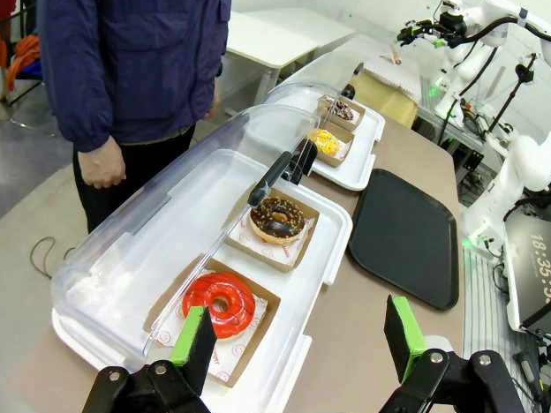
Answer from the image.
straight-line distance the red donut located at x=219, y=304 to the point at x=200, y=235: 13.9 centimeters
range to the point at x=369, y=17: 223.3 centimeters
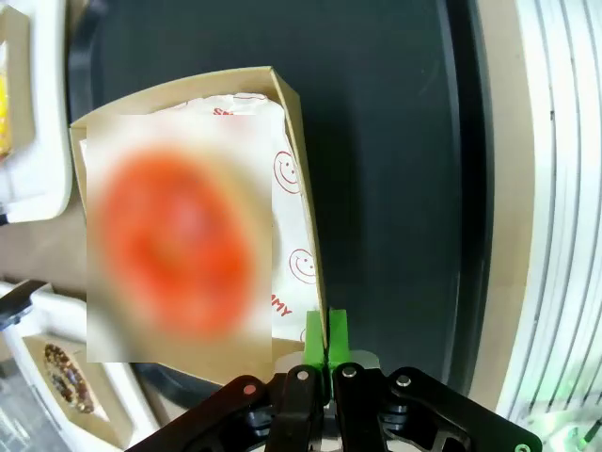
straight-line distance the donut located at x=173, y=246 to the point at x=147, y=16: 15.9 centimeters
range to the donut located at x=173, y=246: 14.2 centimeters
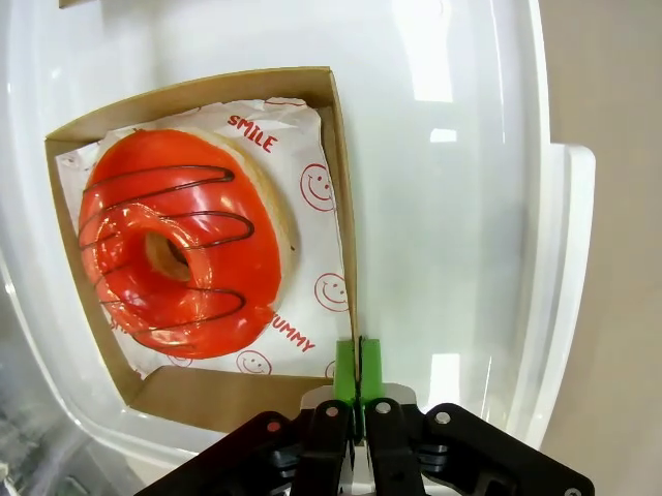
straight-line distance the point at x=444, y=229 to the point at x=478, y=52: 6.5 centimeters
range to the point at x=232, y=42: 12.6 centimeters
